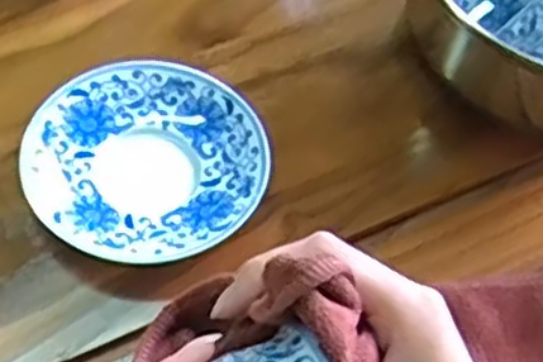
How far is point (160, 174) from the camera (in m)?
0.367
